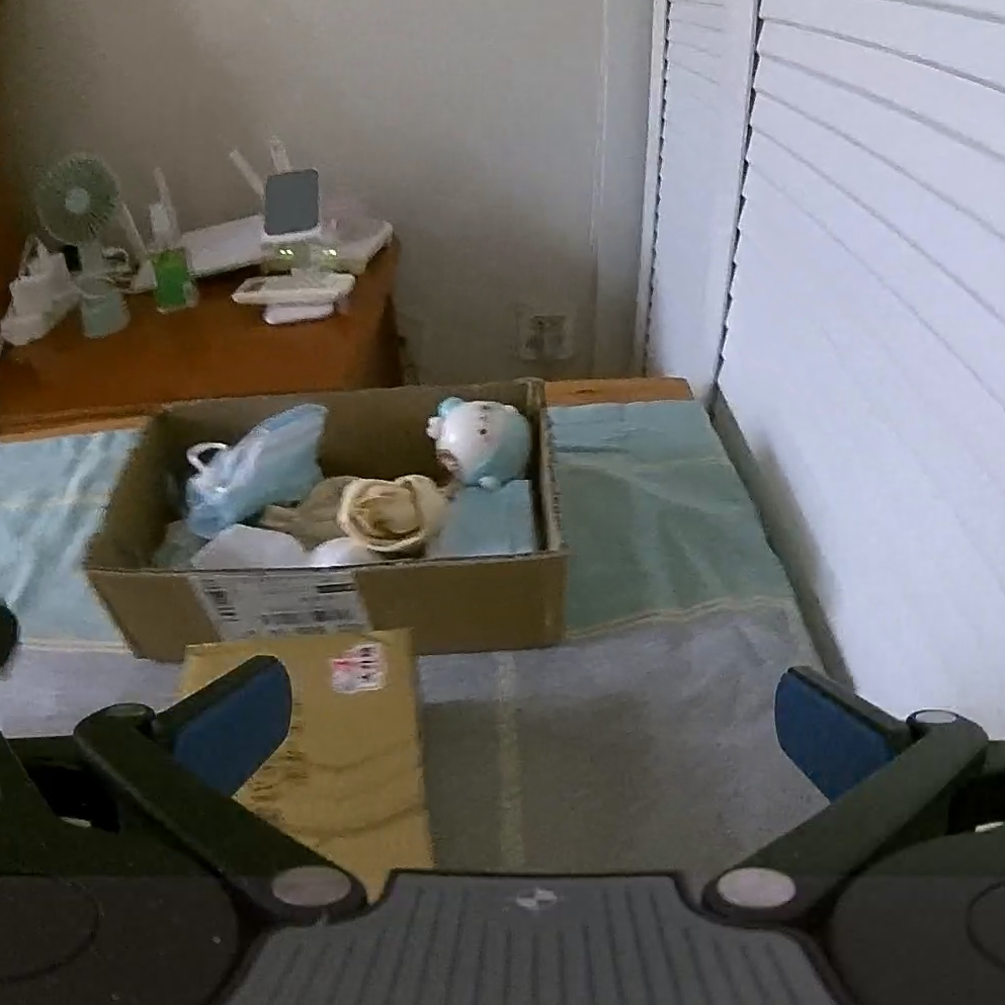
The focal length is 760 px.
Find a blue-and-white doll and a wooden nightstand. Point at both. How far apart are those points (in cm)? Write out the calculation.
Blue-and-white doll: pixel (482, 441), depth ≈ 38.2 cm
Wooden nightstand: pixel (208, 355), depth ≈ 70.9 cm
Gap in the image plane ≈ 32.7 cm
Depth gap = 70.9 − 38.2 = 32.7 cm
Straight-line distance = √(gap in the image plane² + depth gap²) = √(32.7² + 32.7²) = 46.2 cm
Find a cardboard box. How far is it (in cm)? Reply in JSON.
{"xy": [462, 600], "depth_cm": 32.6}
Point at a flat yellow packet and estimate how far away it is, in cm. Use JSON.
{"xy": [350, 742], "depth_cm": 25.1}
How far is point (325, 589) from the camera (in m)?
0.32
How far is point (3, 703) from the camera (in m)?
0.32
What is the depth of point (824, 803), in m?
0.28
